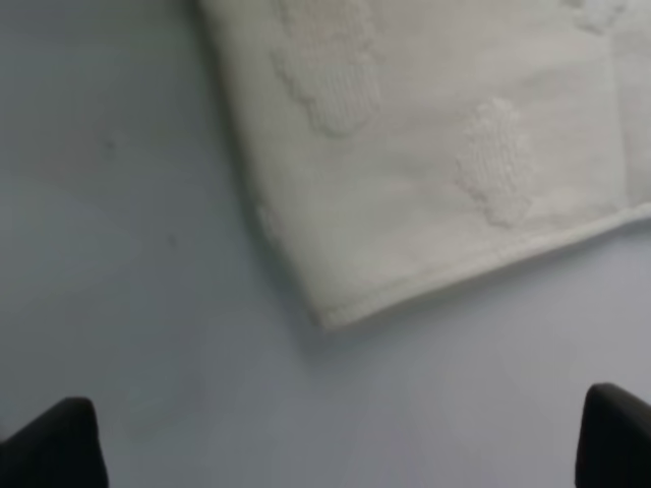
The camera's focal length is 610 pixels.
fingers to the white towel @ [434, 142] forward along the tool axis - 87 millimeters
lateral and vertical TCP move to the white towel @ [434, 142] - Right 30 millimeters, up 32 millimeters
